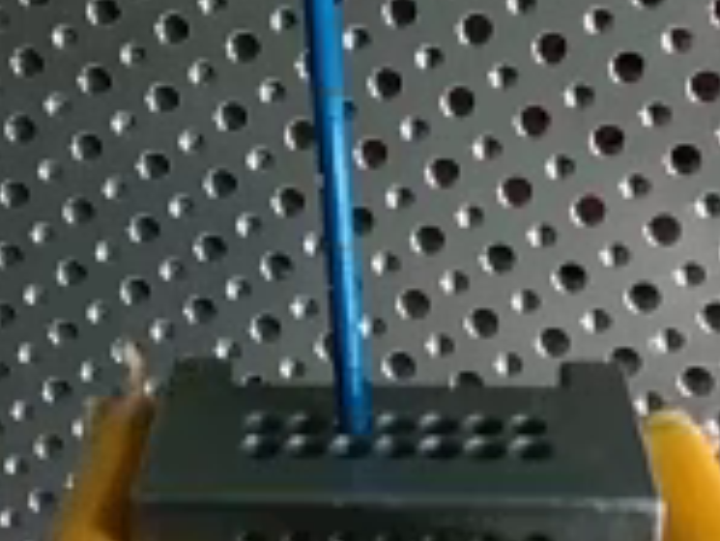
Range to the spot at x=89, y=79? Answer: Approx. 40.3 centimeters.
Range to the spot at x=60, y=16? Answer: Approx. 39.7 centimeters.
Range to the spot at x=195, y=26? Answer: Approx. 38.9 centimeters.
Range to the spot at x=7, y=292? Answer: Approx. 43.4 centimeters.
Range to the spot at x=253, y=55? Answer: Approx. 39.2 centimeters.
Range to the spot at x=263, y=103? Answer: Approx. 39.3 centimeters.
